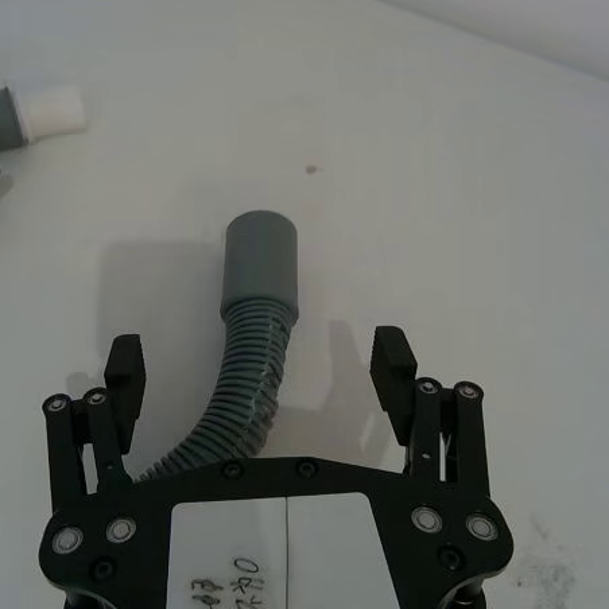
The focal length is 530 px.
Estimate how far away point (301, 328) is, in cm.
20.2
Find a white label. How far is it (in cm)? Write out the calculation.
Position in the image: (280, 539)
Edges: (170, 551), (383, 551)
Span in the image = 383 - 170 = 213 px
True span ~ 4.0 cm
Distance from the camera = focal length * true span / span in the image = 530 * 4.0 / 213 = 10.0 cm
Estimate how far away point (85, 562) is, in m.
0.10
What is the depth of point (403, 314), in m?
0.21
